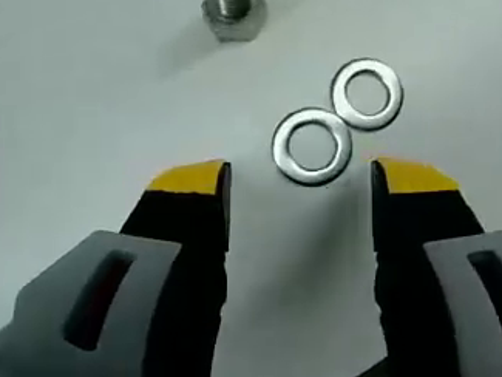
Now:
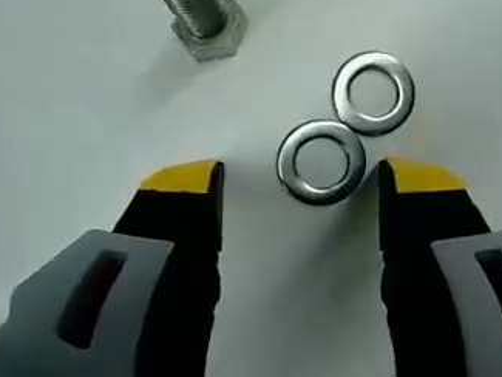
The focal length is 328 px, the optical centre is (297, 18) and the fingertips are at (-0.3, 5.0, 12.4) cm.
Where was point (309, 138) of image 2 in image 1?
[303, 123]
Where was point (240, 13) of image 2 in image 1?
[263, 5]
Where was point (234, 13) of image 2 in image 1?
[258, 4]
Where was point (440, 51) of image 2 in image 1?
[431, 74]
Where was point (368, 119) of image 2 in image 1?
[360, 116]
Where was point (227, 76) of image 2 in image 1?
[242, 58]
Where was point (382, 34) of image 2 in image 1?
[381, 46]
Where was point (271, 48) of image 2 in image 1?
[284, 41]
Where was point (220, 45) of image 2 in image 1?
[243, 27]
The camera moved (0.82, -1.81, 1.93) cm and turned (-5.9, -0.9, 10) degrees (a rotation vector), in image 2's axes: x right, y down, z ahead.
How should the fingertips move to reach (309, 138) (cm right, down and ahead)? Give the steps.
Match in image 1: (303, 123)
Lens distortion: small
Corrected for the turn = (303, 123) rotated by (5.9, 0.9, -10) degrees = (323, 84)
Parallax in y = 84 - 138 = -54 px
Pixels from centre = 84 - 18 = 66 px
Depth = (focal length × move down - pixels from centre × move ahead) / parallax = (328 × (-1.81) - 66 × 1.93) / (-54) = (-593.68 - 127.38) / (-54) = -721.06 / (-54) = 13.4 cm
Right of the camera ≈ 0.5 cm
Down from the camera ≈ 5.2 cm
Offset = (right, down, depth) - fingertips = (0.5, 5.2, 13.4) - (-0.3, 5.0, 12.4) = (0.8, 0.2, 1.0) cm
Between the fingers? maybe
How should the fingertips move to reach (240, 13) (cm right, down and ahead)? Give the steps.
Match in image 1: (263, 5)
Lens distortion: small
Corrected for the turn = (263, 5) rotated by (5.9, 0.9, -10) degrees = (263, -23)
Parallax in y = -23 - 13 = -36 px
Pixels from centre = -23 - 18 = -41 px
Depth = (focal length × move down - pixels from centre × move ahead) / parallax = (328 × (-1.81) - (-41) × 1.93) / (-36) = (-593.68 - (-79.13)) / (-36) = -514.55 / (-36) = 14.3 cm
Right of the camera = (x - centre x) × depth / focal length = (240 - 297) × 14.3 / 328 = -2.5 cm
Down from the camera = (y - centre y) × depth / focal length = (13 - 18) × 14.3 / 328 = -0.2 cm
Offset = (right, down, depth) - fingertips = (-2.5, -0.2, 14.3) - (-0.3, 5.0, 12.4) = (-2.2, -5.2, 1.9) cm
Between the fingers? no
